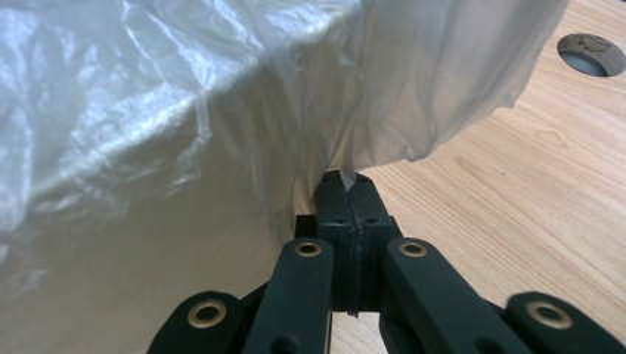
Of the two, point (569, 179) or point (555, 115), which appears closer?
point (569, 179)

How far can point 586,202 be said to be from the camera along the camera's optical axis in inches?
7.54

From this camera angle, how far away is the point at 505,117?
0.223 meters

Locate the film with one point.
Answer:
[347,158]

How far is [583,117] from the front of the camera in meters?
0.222

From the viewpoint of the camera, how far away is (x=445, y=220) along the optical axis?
0.615 ft

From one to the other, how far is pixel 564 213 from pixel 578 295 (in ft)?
0.156

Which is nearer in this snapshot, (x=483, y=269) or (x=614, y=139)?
(x=483, y=269)

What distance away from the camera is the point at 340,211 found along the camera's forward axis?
8.7 centimetres

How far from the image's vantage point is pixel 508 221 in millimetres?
186

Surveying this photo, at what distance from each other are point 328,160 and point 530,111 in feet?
0.635

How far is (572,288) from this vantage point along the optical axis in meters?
0.168

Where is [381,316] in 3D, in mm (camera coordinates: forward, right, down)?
(76, 17, 33)

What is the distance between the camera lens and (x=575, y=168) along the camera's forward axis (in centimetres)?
20.3

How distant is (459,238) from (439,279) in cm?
13.7

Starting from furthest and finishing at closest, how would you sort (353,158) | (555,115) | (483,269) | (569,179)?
(555,115), (569,179), (483,269), (353,158)

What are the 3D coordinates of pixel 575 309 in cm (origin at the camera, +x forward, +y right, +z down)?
(5.3, 4.4, 2.2)

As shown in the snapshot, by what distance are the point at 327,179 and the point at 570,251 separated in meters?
0.159
